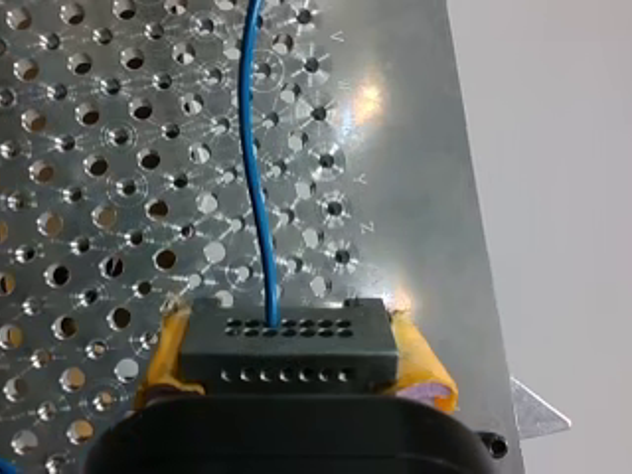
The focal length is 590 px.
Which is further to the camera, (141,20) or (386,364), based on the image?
(141,20)

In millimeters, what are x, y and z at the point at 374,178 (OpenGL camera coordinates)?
(24, 24, -248)

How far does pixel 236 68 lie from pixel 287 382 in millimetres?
165

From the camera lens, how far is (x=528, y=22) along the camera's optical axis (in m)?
0.278

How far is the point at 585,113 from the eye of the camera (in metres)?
0.283

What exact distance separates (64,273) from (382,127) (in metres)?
0.140

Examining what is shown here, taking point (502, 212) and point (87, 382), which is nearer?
point (87, 382)

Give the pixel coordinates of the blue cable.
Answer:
(253, 168)

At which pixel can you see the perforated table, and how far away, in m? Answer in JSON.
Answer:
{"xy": [6, 198], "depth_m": 0.219}

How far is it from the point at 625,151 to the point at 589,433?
0.130m

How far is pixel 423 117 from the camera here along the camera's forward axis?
0.254 m

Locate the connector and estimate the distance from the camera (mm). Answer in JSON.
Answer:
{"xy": [287, 356], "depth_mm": 106}

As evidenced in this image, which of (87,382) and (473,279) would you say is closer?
(87,382)

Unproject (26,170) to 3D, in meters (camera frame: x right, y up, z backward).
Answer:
(-0.110, 0.025, -0.221)

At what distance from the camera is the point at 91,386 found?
0.219 metres

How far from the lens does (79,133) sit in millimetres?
226

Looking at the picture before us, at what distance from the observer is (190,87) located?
235 millimetres

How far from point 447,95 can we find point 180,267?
132 millimetres

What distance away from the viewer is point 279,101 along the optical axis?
0.242m

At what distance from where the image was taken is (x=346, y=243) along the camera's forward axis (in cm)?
24.3
